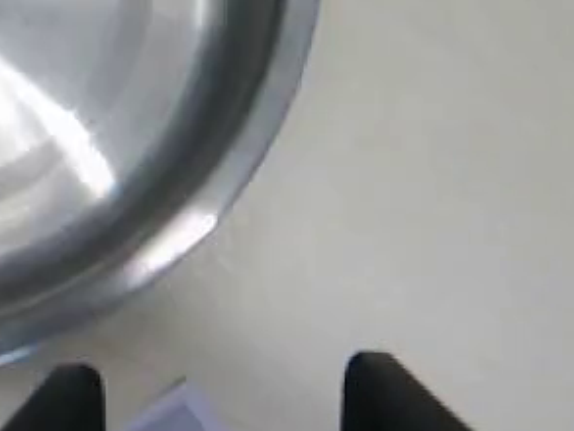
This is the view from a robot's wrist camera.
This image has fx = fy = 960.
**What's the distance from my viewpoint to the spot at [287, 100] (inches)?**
About 7.8 inches.

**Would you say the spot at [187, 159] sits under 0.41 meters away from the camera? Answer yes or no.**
Yes.

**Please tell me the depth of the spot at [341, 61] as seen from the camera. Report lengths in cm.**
About 24.9 centimeters.

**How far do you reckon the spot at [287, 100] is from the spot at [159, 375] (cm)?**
About 8.0 centimeters.

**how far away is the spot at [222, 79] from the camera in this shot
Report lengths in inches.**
About 8.7 inches.

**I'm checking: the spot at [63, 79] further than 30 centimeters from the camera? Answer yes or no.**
No.

